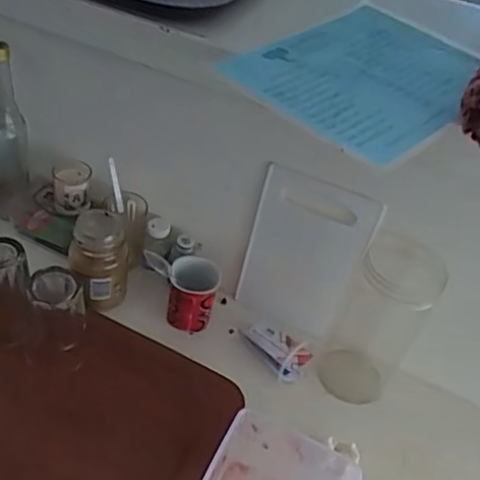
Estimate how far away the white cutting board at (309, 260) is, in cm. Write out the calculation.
Edge pixels: (325, 181), (273, 322)
True span ≈ 18.9 cm
Apparent span = √((325 − 273)² + (322 − 181)²) = 150 px
Focal length ≈ 590 px
Depth = focal length × true span / apparent span = 590 × 18.9 / 150 = 74.3 cm
